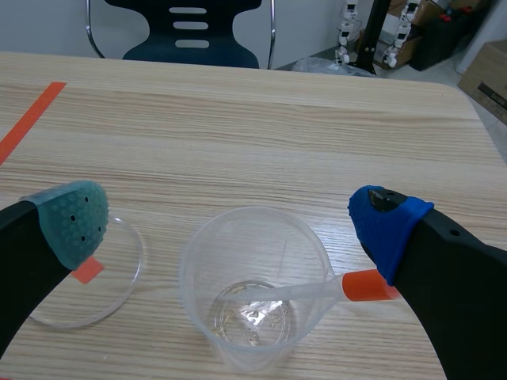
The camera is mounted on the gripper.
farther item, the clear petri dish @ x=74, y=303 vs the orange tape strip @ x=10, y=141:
The orange tape strip.
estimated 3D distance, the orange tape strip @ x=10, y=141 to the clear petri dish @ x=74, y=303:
212mm.
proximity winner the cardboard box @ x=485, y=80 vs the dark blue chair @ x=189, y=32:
The dark blue chair.
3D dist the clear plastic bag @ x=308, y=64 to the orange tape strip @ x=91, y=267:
1438mm.
